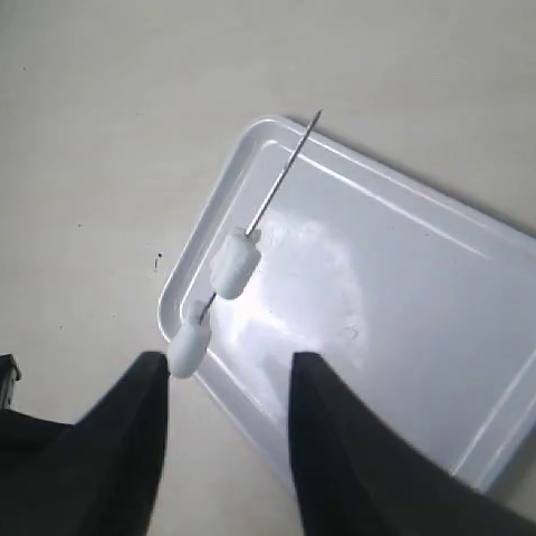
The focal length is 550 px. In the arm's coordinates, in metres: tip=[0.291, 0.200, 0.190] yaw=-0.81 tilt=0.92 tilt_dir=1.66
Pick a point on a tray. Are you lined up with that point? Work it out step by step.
Tray: pixel (451, 318)
Where the gripper would land if lowered vertically: (531, 366)
Gap right in the picture: about -0.037 m
Gap up in the picture: about 0.022 m
Picture right, in the arm's axes = (cos(yaw), sin(yaw)) = (cos(-0.81), sin(-0.81)) = (0.689, -0.724)
Picture up, in the arm's axes = (-sin(yaw), cos(yaw)) = (0.724, 0.689)
Move = gap right * picture right + gap up * picture up = -0.037 * (0.689, -0.724) + 0.022 * (0.724, 0.689) = (-0.010, 0.042) m
New position = tip + move = (0.291, 0.200) + (-0.010, 0.042) = (0.281, 0.242) m
Distance to move = sqrt((-0.010)^2 + 0.042^2) = 0.043 m
Lined up (within 0.02 m)? 0.043 >= 0.02, so no
